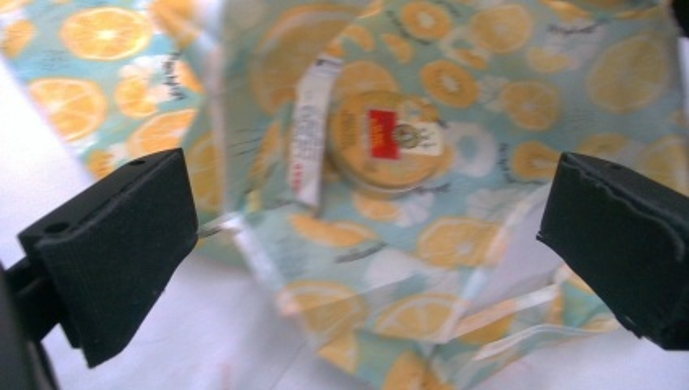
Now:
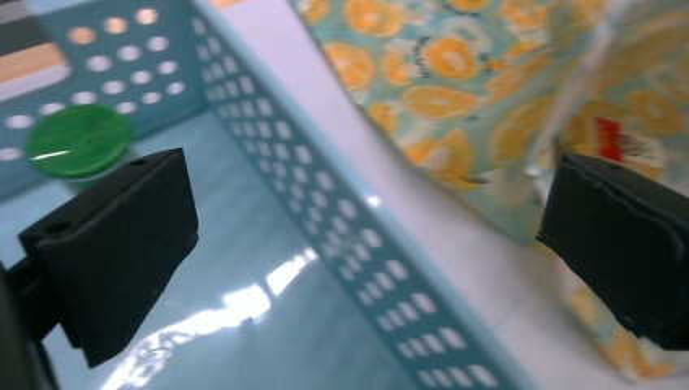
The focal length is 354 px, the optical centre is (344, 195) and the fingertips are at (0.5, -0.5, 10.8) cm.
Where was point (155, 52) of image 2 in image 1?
out of view
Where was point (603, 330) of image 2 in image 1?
[372, 375]
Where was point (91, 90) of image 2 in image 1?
out of view
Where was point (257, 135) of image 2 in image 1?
out of view
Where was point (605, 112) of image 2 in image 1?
[379, 102]
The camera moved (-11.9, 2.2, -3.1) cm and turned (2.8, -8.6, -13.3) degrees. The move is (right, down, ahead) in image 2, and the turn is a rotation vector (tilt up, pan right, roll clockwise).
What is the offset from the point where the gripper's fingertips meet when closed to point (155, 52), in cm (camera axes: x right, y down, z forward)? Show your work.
In image 1: out of view, so can't triangulate
Depth ≈ 18.7 cm
Right of the camera = (x - centre x) * depth / focal length = (155 - 344) * 18.7 / 354 = -10.0 cm
Down from the camera = (y - centre y) * depth / focal length = (52 - 195) * 18.7 / 354 = -7.6 cm
From the fingertips = (right, down, depth) - fingertips = (-10.0, -7.6, 18.7) - (0.5, -0.5, 10.8) = (-10.5, -7.1, 7.9) cm
Between the fingers? no
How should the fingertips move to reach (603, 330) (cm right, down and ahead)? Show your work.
In image 1: (372, 375)
Lens distortion: small
Without the rotation = (372, 375) rotated by (-2.8, 8.6, 13.3) degrees = (381, 408)
Disparity in x = 381 - 603 = -222 px
Pixels from centre = 381 - 344 = 37 px
Depth = (focal length * move right - pixels from centre * move ahead) / disparity = (354 * (-11.9) - 37 * (-3.1)) / (-222) = (-4212.6 - (-114.7)) / (-222) = -4097.9 / (-222) = 18.5 cm
Right of the camera ≈ 13.7 cm
Down from the camera ≈ 7.2 cm
From the fingertips = (right, down, depth) - fingertips = (13.7, 7.2, 18.5) - (0.5, -0.5, 10.8) = (13.2, 7.7, 7.7) cm
Between the fingers? no
